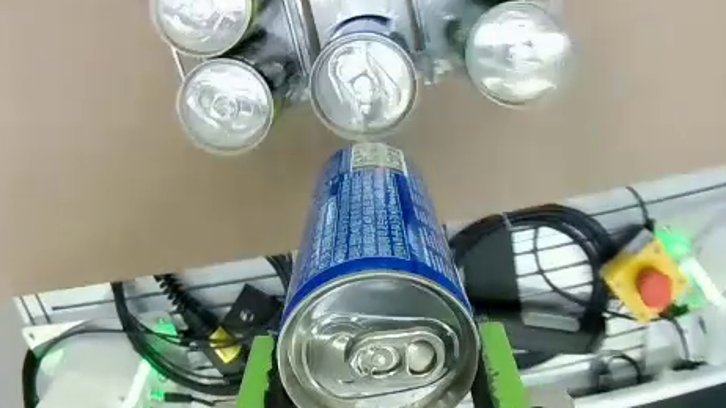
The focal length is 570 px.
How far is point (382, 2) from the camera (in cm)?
36.8
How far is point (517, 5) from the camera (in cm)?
24.2
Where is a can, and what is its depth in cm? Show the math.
Position in the image: (362, 82)
Opposite edges: (309, 98), (411, 59)
Span in pixels = √((411 − 309)² + (98 − 59)²) = 109 px
True span ≈ 5.2 cm
Distance = focal length × true span ÷ span in pixels = 570 × 5.2 ÷ 109 = 27.2 cm
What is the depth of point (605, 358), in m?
0.68
